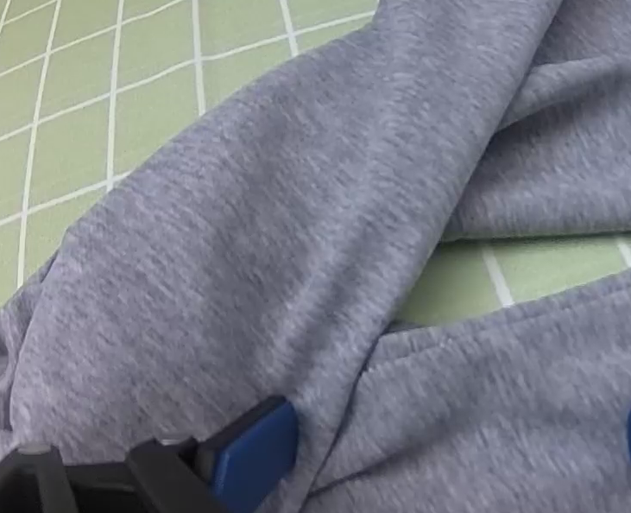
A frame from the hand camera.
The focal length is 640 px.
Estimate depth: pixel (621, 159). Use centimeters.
17.2 cm.

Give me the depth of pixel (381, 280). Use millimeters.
155 mm.

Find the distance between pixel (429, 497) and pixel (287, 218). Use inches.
3.0 in.

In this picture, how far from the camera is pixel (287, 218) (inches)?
6.3 in.

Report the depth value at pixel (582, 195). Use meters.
0.167 m.

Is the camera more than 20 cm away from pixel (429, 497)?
No.

